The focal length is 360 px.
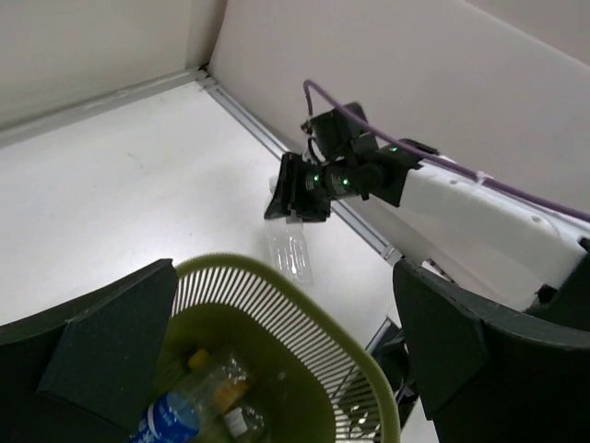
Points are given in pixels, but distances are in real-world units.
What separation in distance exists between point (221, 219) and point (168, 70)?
42.1cm

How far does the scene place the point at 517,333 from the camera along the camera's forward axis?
0.233 ft

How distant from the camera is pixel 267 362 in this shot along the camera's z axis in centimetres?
45.9

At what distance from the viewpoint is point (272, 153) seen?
0.847 metres

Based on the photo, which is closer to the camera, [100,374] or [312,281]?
[100,374]

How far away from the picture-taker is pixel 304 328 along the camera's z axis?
0.370 metres

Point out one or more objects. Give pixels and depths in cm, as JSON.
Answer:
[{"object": "held bottle", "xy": [290, 254], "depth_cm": 70.5}]

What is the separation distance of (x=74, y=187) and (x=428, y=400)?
0.681m

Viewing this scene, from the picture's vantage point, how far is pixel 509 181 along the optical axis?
64.8cm

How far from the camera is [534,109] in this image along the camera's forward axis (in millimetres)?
578

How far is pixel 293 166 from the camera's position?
1.823 feet

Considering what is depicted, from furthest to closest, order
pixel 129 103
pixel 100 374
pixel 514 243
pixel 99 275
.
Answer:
pixel 129 103 > pixel 99 275 > pixel 514 243 > pixel 100 374

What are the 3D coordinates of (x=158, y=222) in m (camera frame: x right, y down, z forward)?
(-0.251, -0.007, 0.647)

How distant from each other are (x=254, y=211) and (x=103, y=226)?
0.903 ft

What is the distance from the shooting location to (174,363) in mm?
520

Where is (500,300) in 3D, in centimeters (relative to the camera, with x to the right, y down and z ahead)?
(43.7, 15.9, 77.3)

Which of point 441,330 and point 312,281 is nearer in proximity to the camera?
point 441,330

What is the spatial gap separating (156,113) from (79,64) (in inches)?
6.30
